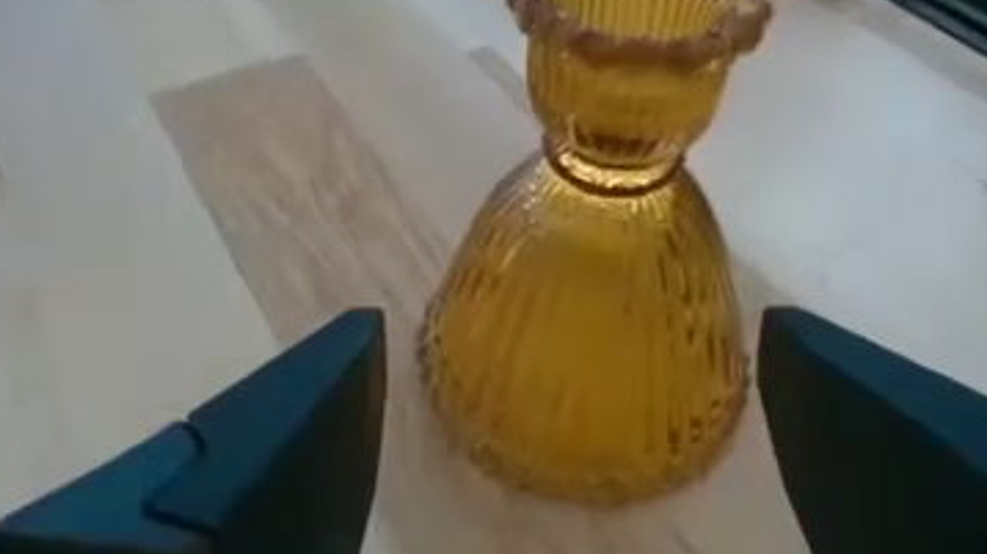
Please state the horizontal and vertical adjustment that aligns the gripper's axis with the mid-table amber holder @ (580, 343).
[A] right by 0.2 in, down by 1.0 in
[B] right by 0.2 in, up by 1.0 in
A

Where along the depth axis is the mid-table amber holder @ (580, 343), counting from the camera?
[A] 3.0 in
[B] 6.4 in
B

